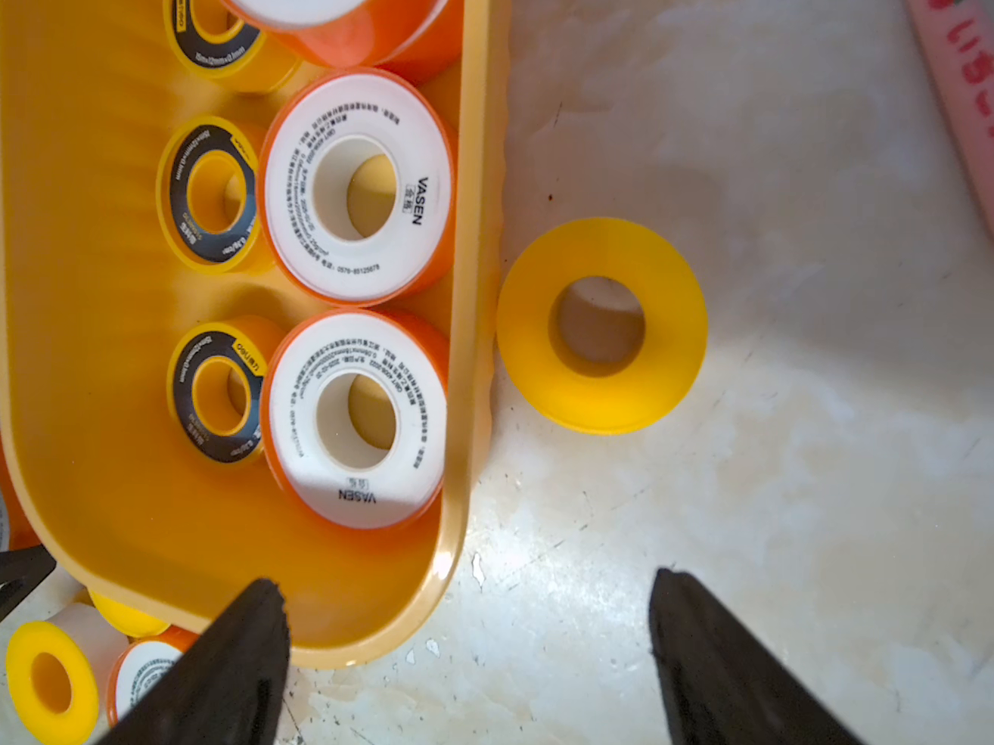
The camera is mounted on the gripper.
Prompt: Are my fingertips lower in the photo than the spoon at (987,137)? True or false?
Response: True.

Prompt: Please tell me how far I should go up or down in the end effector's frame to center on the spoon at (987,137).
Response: The up/down move of the end effector in its own frame that lines it up with the spoon at (987,137) is 69 mm up.

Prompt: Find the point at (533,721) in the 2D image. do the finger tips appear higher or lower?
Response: In the 2D image, the finger tips appear higher than the point at (533,721).

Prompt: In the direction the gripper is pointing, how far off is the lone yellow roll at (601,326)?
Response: To be level with the lone yellow roll at (601,326), the gripper must still advance 88 mm.

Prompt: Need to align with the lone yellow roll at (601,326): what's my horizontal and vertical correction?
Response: The alignment correction needed for the lone yellow roll at (601,326) in the end effector's frame is 42 mm to the right and 10 mm up.

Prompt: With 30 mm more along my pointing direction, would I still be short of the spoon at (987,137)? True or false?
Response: true

